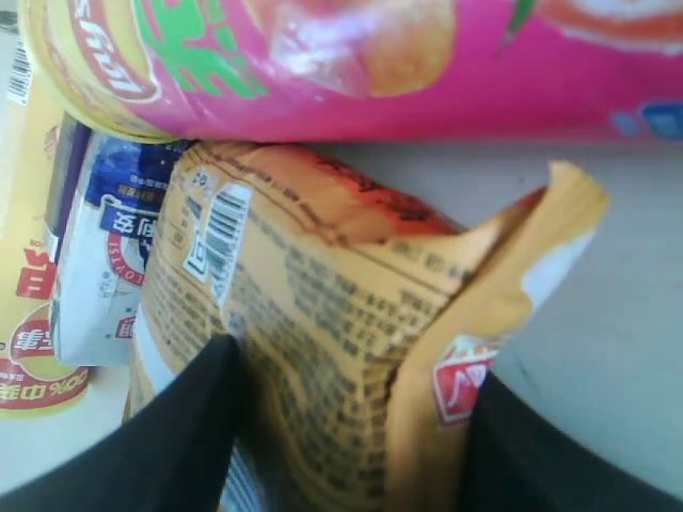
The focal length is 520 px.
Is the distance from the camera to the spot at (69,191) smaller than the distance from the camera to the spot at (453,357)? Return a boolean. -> False
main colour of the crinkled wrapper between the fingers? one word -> orange
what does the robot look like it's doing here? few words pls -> gripping a packaged item
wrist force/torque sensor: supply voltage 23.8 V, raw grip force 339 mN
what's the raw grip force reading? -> The raw grip force reads 339 mN.
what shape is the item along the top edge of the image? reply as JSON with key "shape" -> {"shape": "cylinder"}
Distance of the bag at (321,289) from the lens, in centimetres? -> 9 centimeters
